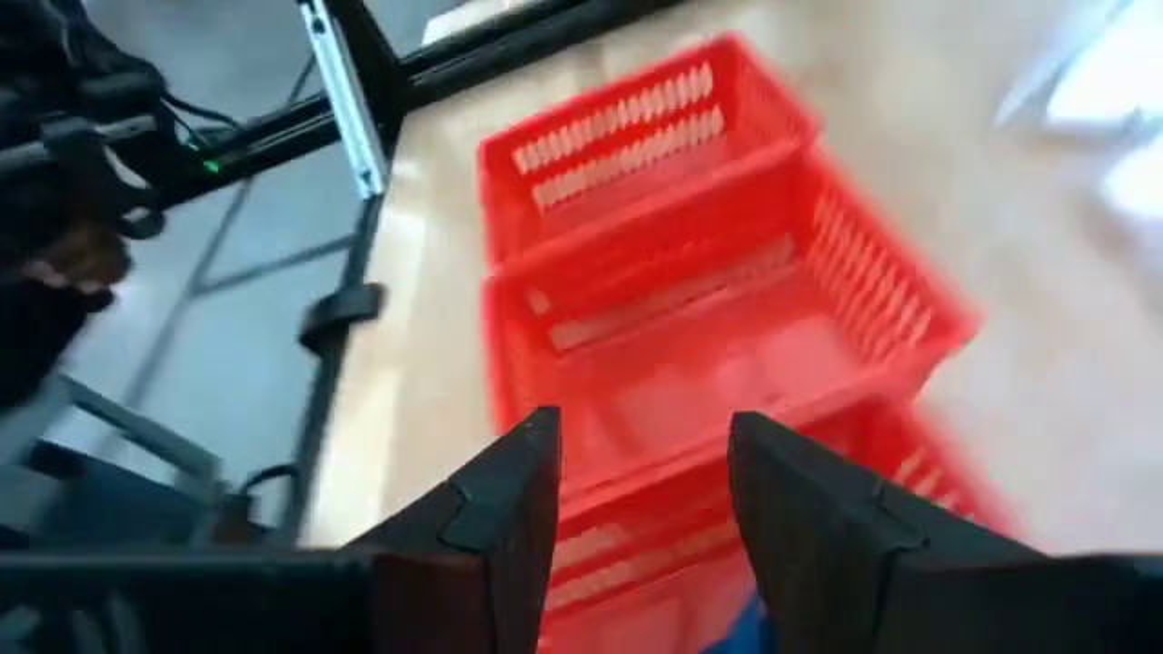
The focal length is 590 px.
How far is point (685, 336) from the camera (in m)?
0.271
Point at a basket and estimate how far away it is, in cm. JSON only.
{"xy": [676, 120], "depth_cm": 33.1}
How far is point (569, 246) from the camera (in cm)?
25.2
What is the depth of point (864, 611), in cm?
6.3
